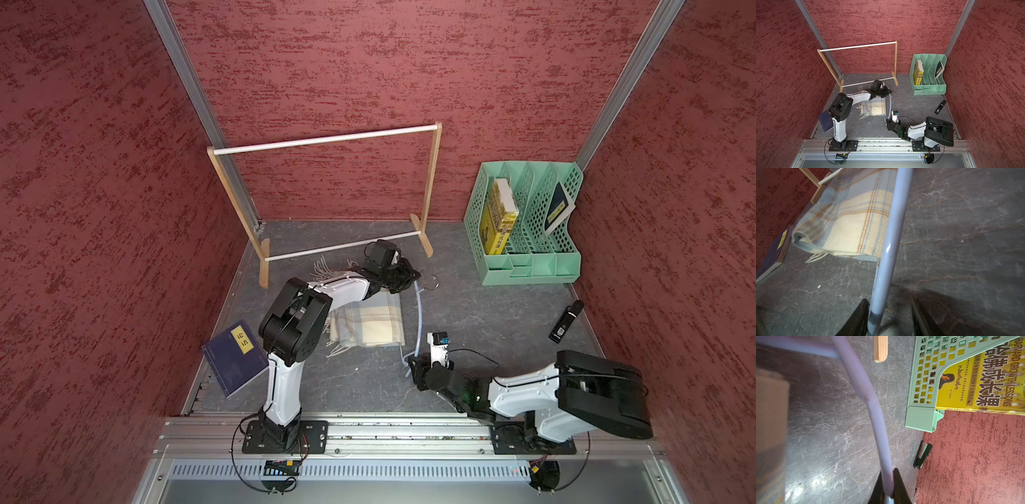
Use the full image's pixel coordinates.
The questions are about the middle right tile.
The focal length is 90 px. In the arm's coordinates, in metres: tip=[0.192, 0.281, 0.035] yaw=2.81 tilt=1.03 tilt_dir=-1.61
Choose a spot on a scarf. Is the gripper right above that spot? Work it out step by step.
Scarf: at (850, 226)
Where the gripper would land: (889, 304)
Offset right in the image ~ -0.074 m
Offset up in the image ~ 0.117 m
Image right, in the arm's axes = (cos(yaw), sin(yaw)) = (cos(2.81), sin(2.81)) = (-0.946, 0.326)
Image up, in the arm's axes = (-sin(yaw), cos(yaw)) = (-0.326, -0.946)
Move = offset right * image right + offset up * image up = -0.074 * (-0.946, 0.326) + 0.117 * (-0.326, -0.946) = (0.032, -0.135) m
Target = tip + move = (0.192, 0.281) + (0.032, -0.135) = (0.224, 0.146) m
Distance to move = sqrt(0.032**2 + (-0.135)**2) = 0.139 m
Lined up (within 0.02 m)? 0.139 >= 0.02, so no
